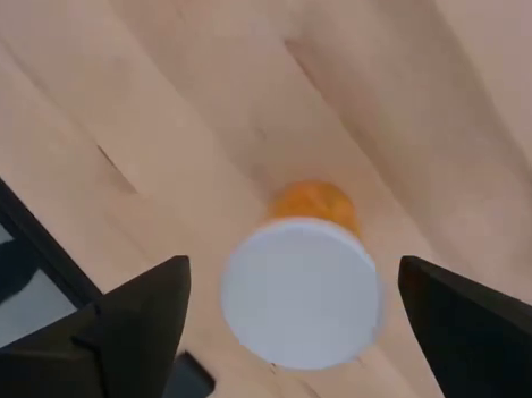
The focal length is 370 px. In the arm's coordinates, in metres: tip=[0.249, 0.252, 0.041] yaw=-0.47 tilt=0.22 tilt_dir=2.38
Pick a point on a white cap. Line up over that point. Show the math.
White cap: pixel (301, 281)
Going straight down, the gripper lands at: (299, 269)
Error right in the image: about 0.002 m
Error up in the image: about 0.002 m
Image right, in the arm's axes = (cos(yaw), sin(yaw)) = (cos(-0.47), sin(-0.47)) = (0.892, -0.453)
Image up, in the arm's axes = (-sin(yaw), cos(yaw)) = (0.453, 0.892)
Move = error right * image right + error up * image up = 0.002 * (0.892, -0.453) + 0.002 * (0.453, 0.892) = (0.003, 0.001) m
Goal = tip + move = (0.249, 0.252) + (0.003, 0.001) = (0.252, 0.253) m
Length of the move = sqrt(0.003^2 + 0.001^2) = 0.003 m
Lined up before the move (within 0.02 m)? 0.003 < 0.02, so yes
